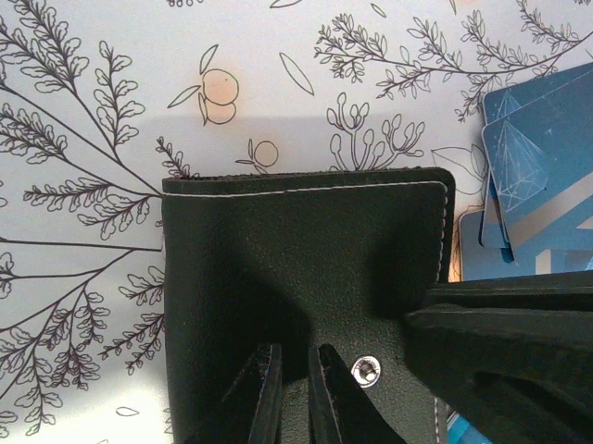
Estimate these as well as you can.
> in this photo, which way does the blue card @ 563,147 have to slide to end up at the card holder @ 310,253: right or left?
left
> In the image, should the card holder @ 310,253 move up or down to reach the blue card @ 563,147?
up
> To get the blue card @ 563,147 over to the card holder @ 310,253, would it have to move closer to the camera or farther from the camera?
closer
